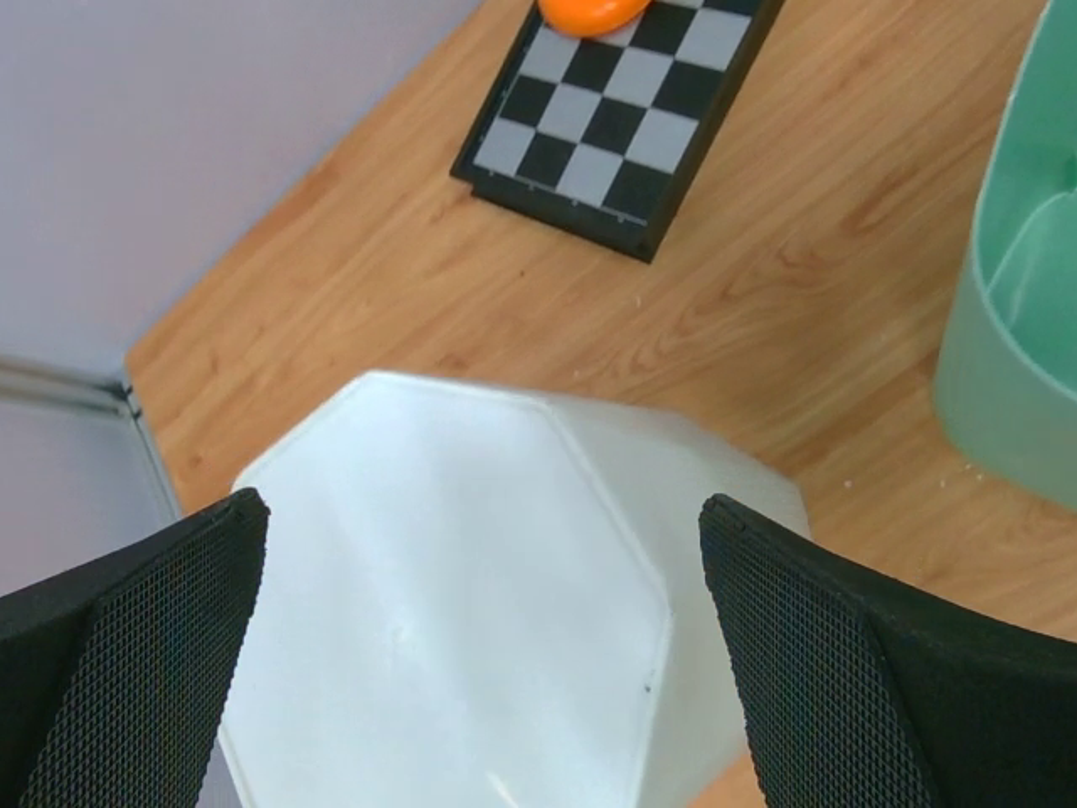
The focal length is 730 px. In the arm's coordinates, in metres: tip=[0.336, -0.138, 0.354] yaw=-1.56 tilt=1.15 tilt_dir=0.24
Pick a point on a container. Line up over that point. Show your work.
Container: at (542, 534)
Where the gripper would land: (559, 518)
Error right in the picture: about -0.004 m
Error up in the picture: about -0.005 m
Picture right, in the arm's axes = (cos(yaw), sin(yaw)) = (cos(-1.56), sin(-1.56)) = (0.011, -1.000)
Picture up, in the arm's axes = (-sin(yaw), cos(yaw)) = (1.000, 0.011)
Move = error right * picture right + error up * picture up = -0.004 * (0.011, -1.000) + (-0.005) * (1.000, 0.011) = (-0.005, 0.004) m
Goal = tip + move = (0.336, -0.138) + (-0.005, 0.004) = (0.331, -0.134) m
Distance to move = sqrt((-0.005)^2 + 0.004^2) = 0.006 m
Lined up before moving (within 0.02 m)? 0.006 < 0.02, so yes
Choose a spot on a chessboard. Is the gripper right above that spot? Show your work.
Chessboard: at (598, 125)
Where the gripper would land: (559, 518)
Error right in the picture: about -0.064 m (measured parallel to the ground, though from here the point appears right of the landing spot)
Error up in the picture: about 0.280 m
Picture right, in the arm's axes = (cos(yaw), sin(yaw)) = (cos(-1.56), sin(-1.56)) = (0.011, -1.000)
Picture up, in the arm's axes = (-sin(yaw), cos(yaw)) = (1.000, 0.011)
Move = error right * picture right + error up * picture up = -0.064 * (0.011, -1.000) + 0.280 * (1.000, 0.011) = (0.279, 0.067) m
Goal = tip + move = (0.336, -0.138) + (0.279, 0.067) = (0.615, -0.071) m
Distance to move = sqrt(0.279^2 + 0.067^2) = 0.287 m
Lined up (within 0.02 m)? 0.287 >= 0.02, so no
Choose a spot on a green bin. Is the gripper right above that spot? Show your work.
Green bin: at (1062, 345)
Where the gripper would land: (559, 518)
Error right in the picture: about 0.177 m
Error up in the picture: about 0.110 m
Picture right, in the arm's axes = (cos(yaw), sin(yaw)) = (cos(-1.56), sin(-1.56)) = (0.011, -1.000)
Picture up, in the arm's axes = (-sin(yaw), cos(yaw)) = (1.000, 0.011)
Move = error right * picture right + error up * picture up = 0.177 * (0.011, -1.000) + 0.110 * (1.000, 0.011) = (0.112, -0.176) m
Goal = tip + move = (0.336, -0.138) + (0.112, -0.176) = (0.448, -0.314) m
Distance to move = sqrt(0.112^2 + (-0.176)^2) = 0.209 m
Lined up (within 0.02 m)? 0.209 >= 0.02, so no
